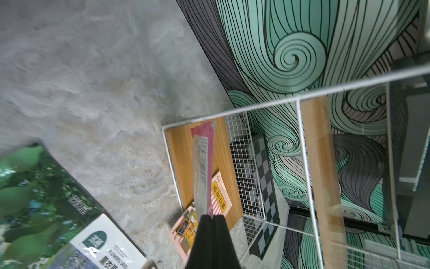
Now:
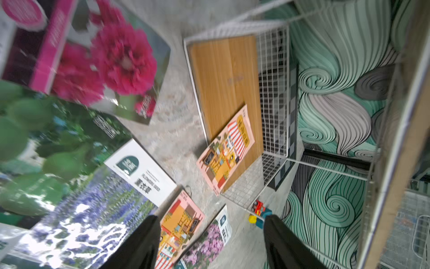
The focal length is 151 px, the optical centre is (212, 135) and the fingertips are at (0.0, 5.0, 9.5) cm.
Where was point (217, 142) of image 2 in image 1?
[192, 210]
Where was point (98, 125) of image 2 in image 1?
[71, 204]
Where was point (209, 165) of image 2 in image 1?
[183, 235]
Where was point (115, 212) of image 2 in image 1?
out of view
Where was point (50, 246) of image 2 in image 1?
out of view
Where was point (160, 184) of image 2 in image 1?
[128, 260]
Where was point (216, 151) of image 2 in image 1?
[190, 219]
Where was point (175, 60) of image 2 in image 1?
[153, 141]
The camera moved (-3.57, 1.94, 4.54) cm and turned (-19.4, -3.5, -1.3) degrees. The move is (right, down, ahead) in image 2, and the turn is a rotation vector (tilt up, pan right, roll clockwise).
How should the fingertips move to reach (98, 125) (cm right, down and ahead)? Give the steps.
In image 1: (71, 204)
Lens distortion: small, but non-square pixels can throw off triangulation
Depth ≈ 17.8 cm
Right of the camera = (x − centre x) × depth ÷ focal length = (98 − 212) × 17.8 ÷ 151 = -13.4 cm
Down from the camera = (y − centre y) × depth ÷ focal length = (125 − 135) × 17.8 ÷ 151 = -1.2 cm
Offset = (right, down, depth) − fingertips = (-13.4, -1.2, 17.8) − (0.0, 5.0, 9.5) = (-13.4, -6.2, 8.3) cm
Between the fingers? no
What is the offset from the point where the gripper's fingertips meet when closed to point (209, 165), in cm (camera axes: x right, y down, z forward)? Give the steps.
In image 1: (183, 235)
Lens distortion: small
Without the rotation = (183, 235) rotated by (19.4, 3.5, 1.3) degrees = (194, 172)
Parallax in x = 194 − 209 = -15 px
Pixels from centre = 194 − 212 = -18 px
Depth = (focal length × move right − pixels from centre × move ahead) ÷ parallax = (151 × (-3.57) − (-18) × 4.54) ÷ (-15) = (-539.07 − (-81.72)) ÷ (-15) = -457.35 ÷ (-15) = 30.5 cm
Right of the camera ≈ -0.7 cm
Down from the camera ≈ 5.5 cm
Offset = (right, down, depth) − fingertips = (-0.7, 5.5, 30.5) − (0.0, 5.0, 9.5) = (-0.7, 0.5, 21.0) cm
Between the fingers? no
